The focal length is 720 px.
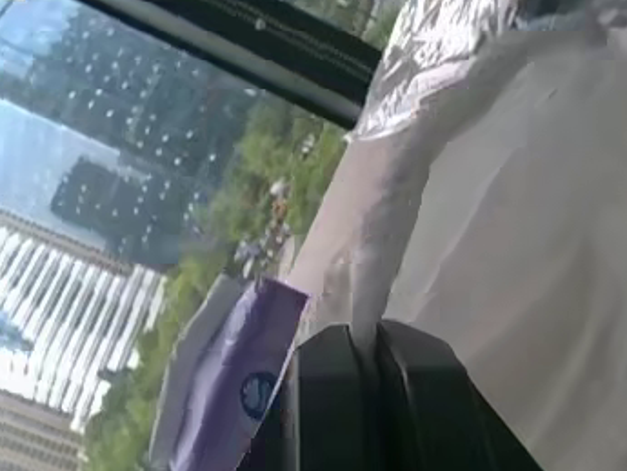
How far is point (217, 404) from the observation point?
1.356 feet

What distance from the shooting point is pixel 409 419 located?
69mm

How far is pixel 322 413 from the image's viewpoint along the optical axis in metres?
0.070

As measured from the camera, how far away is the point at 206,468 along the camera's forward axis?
41.1 centimetres

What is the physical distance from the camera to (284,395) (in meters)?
0.076

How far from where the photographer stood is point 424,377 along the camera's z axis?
2.92 inches

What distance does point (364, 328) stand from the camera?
87mm
